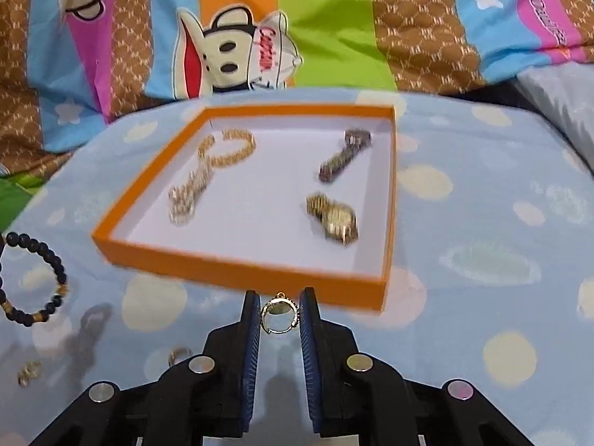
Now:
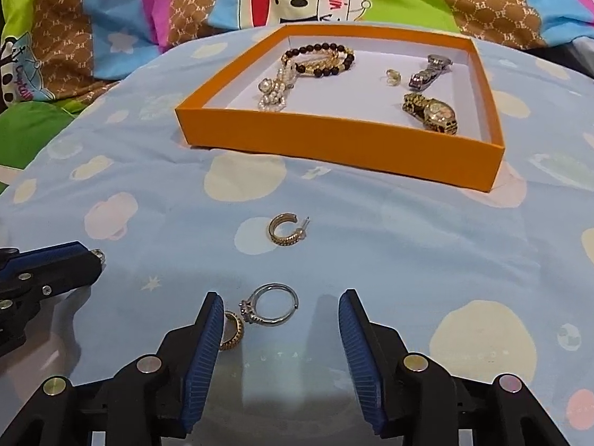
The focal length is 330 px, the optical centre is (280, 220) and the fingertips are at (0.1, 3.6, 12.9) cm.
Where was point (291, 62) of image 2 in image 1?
[207, 155]
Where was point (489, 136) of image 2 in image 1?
[384, 249]
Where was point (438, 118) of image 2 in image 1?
[337, 226]
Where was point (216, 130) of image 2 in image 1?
[126, 257]
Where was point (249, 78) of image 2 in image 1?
[162, 183]
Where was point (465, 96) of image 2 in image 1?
[380, 180]
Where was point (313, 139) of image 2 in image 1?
[206, 271]
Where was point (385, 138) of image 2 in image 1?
[266, 274]
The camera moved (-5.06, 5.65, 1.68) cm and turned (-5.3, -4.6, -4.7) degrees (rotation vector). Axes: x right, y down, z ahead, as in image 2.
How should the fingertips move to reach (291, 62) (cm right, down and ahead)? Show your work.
Same point in image 1: (207, 155)
Lens distortion: too large to triangulate
Depth by eye ≈ 27.2 cm
Right of the camera ≈ 1.0 cm
Down from the camera ≈ -14.2 cm
From the fingertips = (right, down, depth) - fingertips = (1.0, -14.2, 27.2) - (0.1, 3.6, 12.9) = (0.9, -17.8, 14.3) cm
Would the fingertips close on that exact spot? no
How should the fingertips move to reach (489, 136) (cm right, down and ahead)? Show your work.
Same point in image 1: (384, 249)
Lens distortion: too large to triangulate
Depth by eye ≈ 17.0 cm
Right of the camera ≈ 13.0 cm
Down from the camera ≈ -5.2 cm
From the fingertips = (right, down, depth) - fingertips = (13.0, -5.2, 17.0) - (0.1, 3.6, 12.9) = (12.9, -8.8, 4.1) cm
Would the fingertips close on that exact spot? no
